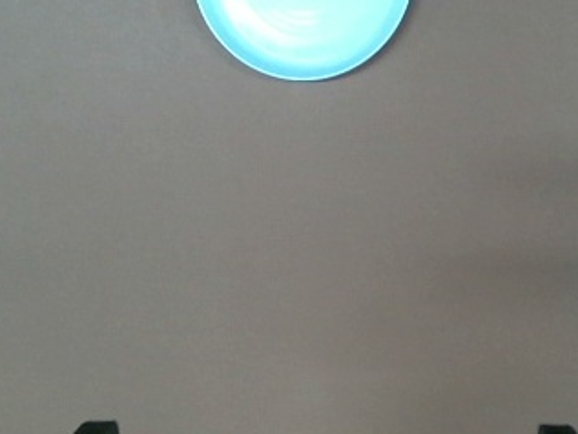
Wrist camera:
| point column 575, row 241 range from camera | 60.7 centimeters |
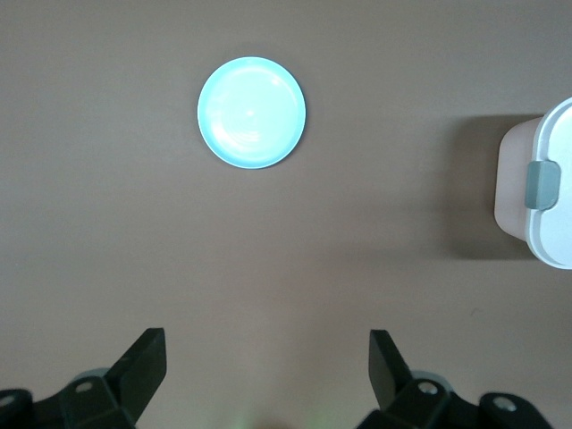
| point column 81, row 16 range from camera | 59.2 centimeters |
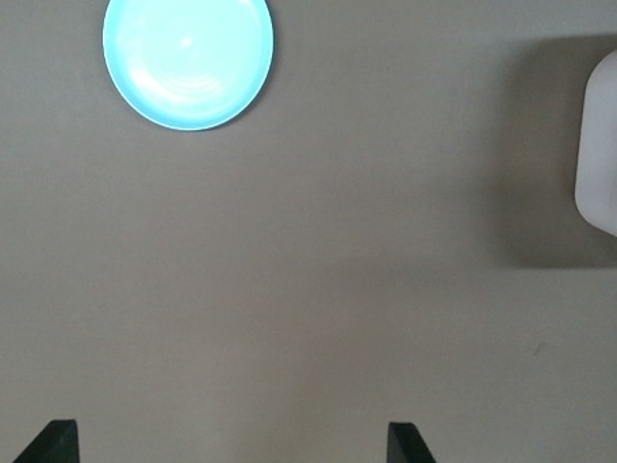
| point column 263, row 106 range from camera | 59.6 centimeters |
